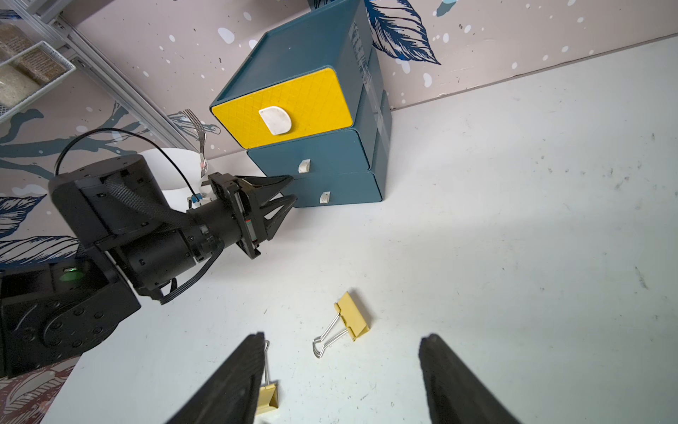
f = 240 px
Input: quick q: the spot at [210, 61] under 0.42 m from the cam? Reply YES or NO.
Output: NO
Input: what depth is the spot at [539, 159] at
Use metres. A rough figure will do.
Output: 0.35 m
Input: How far does the spot at [207, 147] lie from the point of view of this shot? Use metres. A rough figure will do.
Output: 0.78 m
